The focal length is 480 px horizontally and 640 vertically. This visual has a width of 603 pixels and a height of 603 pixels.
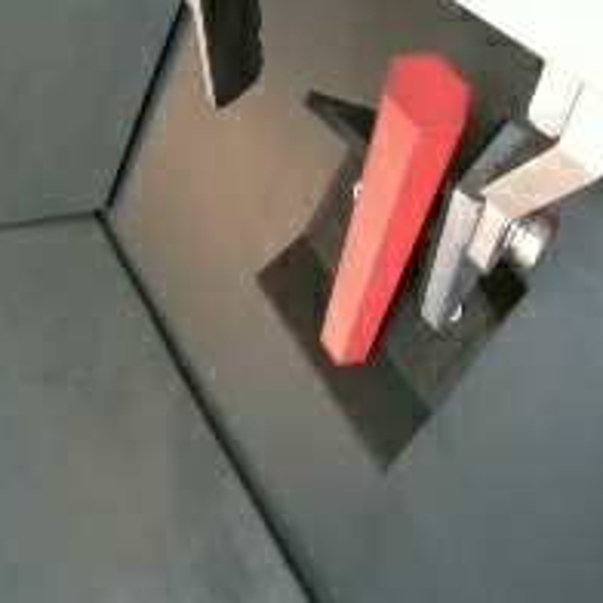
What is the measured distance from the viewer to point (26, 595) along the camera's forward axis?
0.357 metres

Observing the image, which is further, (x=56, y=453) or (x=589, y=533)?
(x=56, y=453)

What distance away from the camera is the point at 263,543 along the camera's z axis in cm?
36.3

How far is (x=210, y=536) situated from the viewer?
1.198 ft

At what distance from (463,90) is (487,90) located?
99 millimetres

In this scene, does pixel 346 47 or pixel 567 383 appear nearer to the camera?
pixel 567 383

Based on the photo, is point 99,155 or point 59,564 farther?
point 99,155

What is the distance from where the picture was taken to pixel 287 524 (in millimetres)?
368

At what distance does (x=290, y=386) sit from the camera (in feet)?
1.154

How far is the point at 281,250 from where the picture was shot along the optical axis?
0.343 meters

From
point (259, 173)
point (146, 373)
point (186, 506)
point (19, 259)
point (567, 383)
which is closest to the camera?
point (567, 383)

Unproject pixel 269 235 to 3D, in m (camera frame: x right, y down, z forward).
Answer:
(-0.023, -0.036, 0.347)

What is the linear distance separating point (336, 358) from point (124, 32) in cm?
25.7

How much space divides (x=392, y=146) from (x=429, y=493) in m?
0.190

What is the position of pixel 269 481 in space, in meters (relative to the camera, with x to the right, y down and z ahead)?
(-0.025, 0.103, 0.374)

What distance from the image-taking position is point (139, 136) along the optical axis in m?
0.411

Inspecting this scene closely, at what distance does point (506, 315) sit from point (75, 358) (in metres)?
0.346

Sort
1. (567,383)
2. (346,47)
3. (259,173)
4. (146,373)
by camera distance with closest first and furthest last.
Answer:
1. (567,383)
2. (346,47)
3. (259,173)
4. (146,373)

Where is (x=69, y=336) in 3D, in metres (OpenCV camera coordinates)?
(-0.200, 0.023, 0.414)

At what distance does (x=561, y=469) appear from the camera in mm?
258

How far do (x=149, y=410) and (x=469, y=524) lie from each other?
24.9 centimetres

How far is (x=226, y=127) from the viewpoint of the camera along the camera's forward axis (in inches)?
14.08

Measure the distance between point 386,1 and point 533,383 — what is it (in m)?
0.185
